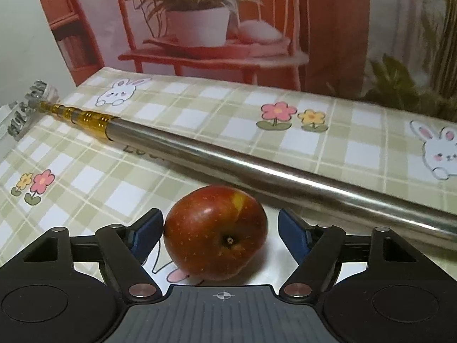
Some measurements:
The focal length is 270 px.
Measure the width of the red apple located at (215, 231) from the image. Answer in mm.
58 millimetres
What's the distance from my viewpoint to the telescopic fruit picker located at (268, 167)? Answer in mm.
203 millimetres
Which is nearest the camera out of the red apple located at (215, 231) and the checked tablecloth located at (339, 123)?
The red apple
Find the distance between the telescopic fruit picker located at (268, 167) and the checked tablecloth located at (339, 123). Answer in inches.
4.7 inches
